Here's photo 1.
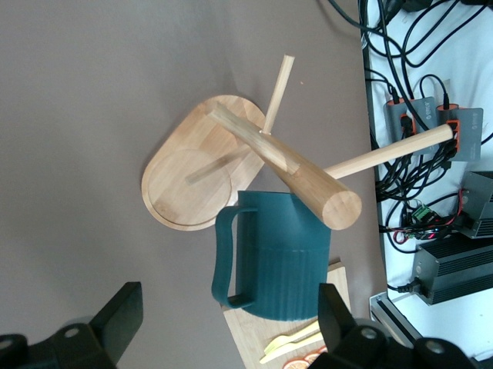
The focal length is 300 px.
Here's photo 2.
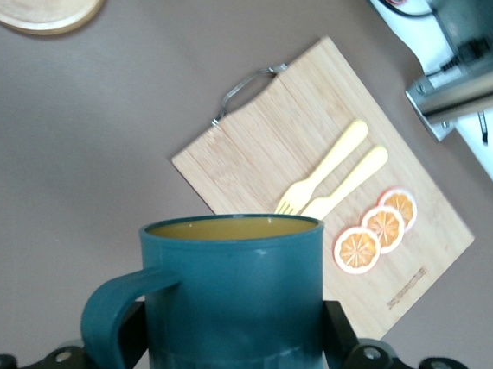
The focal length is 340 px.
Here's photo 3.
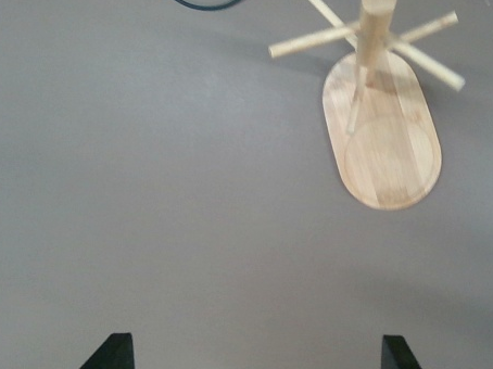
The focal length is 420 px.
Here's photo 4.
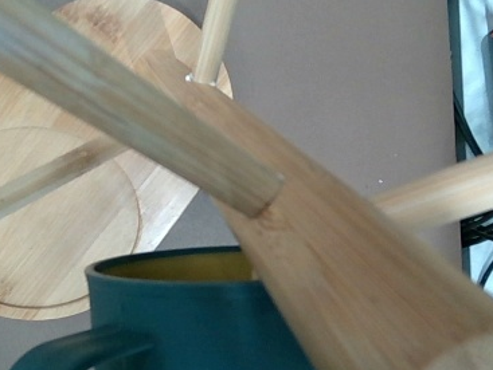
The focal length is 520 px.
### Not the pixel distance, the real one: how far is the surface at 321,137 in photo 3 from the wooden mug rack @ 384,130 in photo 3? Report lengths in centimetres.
8.6cm.

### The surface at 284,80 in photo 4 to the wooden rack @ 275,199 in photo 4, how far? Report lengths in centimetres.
26.5cm.

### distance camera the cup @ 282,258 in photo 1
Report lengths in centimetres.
21.6cm.

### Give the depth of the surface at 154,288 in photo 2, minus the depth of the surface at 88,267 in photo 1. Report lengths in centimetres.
-34.5cm.

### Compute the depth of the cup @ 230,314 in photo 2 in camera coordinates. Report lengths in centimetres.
11.1cm.

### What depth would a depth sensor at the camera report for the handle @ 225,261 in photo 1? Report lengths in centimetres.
21.9cm.

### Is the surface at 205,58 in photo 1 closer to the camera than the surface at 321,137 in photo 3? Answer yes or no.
Yes.

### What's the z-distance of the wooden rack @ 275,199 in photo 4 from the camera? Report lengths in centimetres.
8.8cm.

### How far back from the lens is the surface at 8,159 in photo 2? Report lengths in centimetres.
34.5cm.

